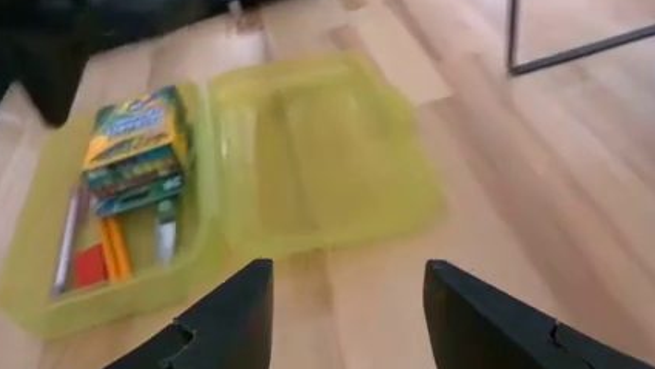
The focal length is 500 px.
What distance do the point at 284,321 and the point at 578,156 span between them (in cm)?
21.6

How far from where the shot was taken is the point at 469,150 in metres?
0.355

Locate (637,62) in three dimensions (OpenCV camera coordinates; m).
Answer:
(0.236, -0.093, 0.388)

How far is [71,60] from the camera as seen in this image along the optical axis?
10.99 inches

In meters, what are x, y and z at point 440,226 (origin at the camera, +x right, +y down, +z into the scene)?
(0.069, 0.026, 0.312)

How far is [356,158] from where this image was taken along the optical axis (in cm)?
37.3

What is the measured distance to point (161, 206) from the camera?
36.7cm

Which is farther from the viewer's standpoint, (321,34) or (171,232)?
(321,34)

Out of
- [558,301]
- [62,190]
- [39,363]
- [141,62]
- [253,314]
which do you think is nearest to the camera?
[253,314]

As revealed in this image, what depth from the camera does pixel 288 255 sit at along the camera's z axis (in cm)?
31.7

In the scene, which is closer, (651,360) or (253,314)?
(253,314)

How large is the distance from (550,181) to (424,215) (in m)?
0.082

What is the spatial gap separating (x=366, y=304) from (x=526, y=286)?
87 mm

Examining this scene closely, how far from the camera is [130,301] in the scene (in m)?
0.302

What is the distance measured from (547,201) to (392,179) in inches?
3.90

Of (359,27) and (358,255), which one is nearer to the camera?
(358,255)

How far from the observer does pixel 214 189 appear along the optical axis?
367 millimetres

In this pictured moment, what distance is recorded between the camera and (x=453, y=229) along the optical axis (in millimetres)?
308

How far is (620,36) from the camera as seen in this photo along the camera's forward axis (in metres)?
0.415

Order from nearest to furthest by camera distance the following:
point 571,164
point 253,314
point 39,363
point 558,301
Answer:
point 253,314, point 558,301, point 39,363, point 571,164

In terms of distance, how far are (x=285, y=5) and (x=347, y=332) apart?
454mm

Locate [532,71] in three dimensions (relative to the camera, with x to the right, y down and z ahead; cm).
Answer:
(16.4, -9.0, 40.6)

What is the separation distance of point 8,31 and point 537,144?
325 millimetres
